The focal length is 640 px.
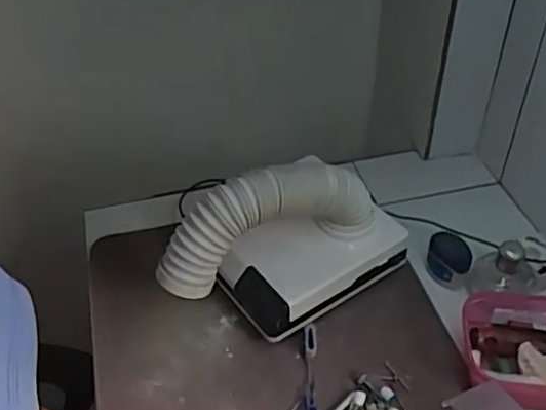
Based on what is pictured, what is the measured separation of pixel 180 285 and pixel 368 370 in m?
0.225

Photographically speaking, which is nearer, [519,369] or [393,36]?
[519,369]

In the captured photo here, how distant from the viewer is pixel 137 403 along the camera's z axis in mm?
688

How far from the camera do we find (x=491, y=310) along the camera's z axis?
0.707 m

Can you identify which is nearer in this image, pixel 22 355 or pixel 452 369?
pixel 22 355

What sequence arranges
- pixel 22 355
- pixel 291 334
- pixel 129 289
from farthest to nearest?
pixel 129 289, pixel 291 334, pixel 22 355

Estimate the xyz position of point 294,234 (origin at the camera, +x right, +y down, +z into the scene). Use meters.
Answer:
(0.024, 0.034, 0.726)

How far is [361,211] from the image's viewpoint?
0.727 m

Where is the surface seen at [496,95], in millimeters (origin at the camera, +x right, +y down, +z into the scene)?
(320, -157, 907)

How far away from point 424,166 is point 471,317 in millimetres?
309

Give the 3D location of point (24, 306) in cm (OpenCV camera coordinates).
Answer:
(-14.2, 5.8, 36.6)

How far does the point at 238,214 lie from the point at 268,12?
0.488 metres

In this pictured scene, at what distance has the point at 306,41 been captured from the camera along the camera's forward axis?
3.364 ft

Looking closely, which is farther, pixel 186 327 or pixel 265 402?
pixel 186 327

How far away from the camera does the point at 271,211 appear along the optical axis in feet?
2.182

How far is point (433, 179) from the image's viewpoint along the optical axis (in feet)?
3.062

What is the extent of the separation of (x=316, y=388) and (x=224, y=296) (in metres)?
0.150

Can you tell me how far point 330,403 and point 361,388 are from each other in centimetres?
3.6

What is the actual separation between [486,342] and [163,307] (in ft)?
1.243

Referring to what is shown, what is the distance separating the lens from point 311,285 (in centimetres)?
71.8

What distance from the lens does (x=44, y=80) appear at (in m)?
1.072

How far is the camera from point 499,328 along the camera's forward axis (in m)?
0.704

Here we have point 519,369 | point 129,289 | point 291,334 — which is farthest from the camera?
point 129,289
